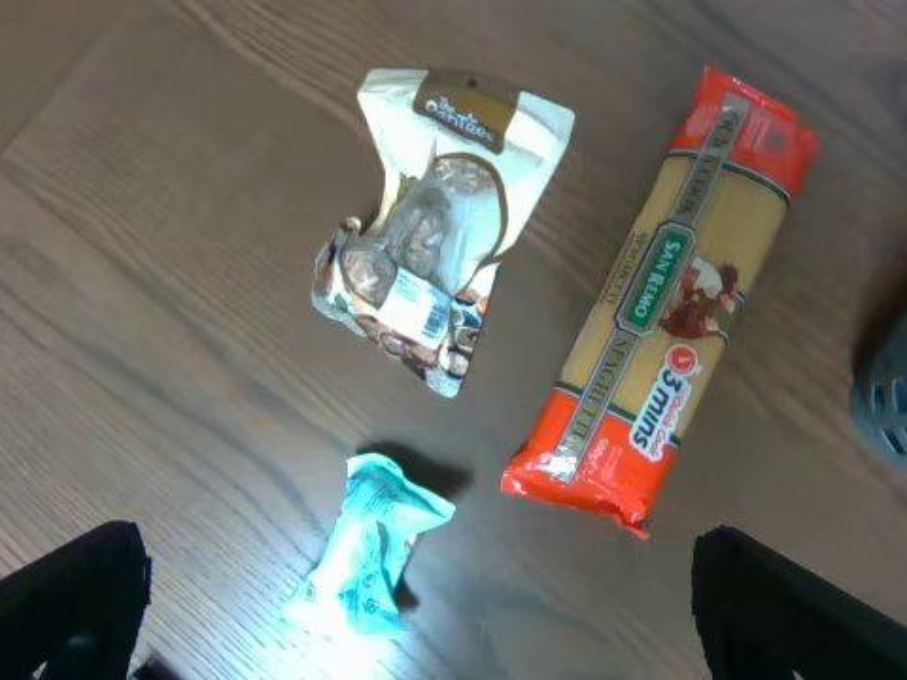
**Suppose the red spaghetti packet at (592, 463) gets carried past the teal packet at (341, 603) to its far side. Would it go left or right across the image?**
left

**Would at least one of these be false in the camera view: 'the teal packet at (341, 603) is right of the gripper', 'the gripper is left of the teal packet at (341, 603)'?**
yes

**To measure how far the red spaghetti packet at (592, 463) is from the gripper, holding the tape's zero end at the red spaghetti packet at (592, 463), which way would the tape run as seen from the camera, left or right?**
left

